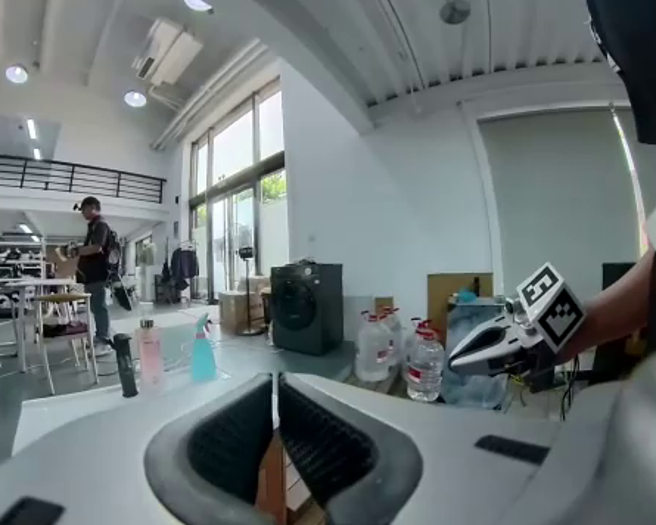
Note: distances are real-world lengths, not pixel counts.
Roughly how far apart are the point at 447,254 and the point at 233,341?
2604mm

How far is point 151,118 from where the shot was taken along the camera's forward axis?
4868 millimetres

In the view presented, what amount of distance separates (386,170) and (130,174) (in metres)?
6.836

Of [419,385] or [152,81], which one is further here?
[152,81]

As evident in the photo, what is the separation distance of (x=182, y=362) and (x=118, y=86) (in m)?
7.445

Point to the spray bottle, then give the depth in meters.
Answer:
[201, 351], 0.613 meters

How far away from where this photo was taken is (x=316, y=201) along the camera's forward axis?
3.043 meters

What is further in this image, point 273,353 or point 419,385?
point 273,353

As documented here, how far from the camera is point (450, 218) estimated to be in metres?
2.290

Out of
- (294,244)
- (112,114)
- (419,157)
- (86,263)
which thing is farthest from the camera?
(112,114)

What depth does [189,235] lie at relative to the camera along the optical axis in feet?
17.297

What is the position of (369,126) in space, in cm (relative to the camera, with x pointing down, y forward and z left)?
(-163.4, 251.3, -55.5)

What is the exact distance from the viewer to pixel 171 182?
5377 mm

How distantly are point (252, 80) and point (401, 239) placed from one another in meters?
4.484

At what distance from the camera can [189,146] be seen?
526.1 cm

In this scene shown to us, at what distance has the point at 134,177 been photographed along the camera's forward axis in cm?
476.3

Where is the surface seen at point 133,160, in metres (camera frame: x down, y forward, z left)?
(-3.151, 4.651, 5.577)

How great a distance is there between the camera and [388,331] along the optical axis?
1.872m
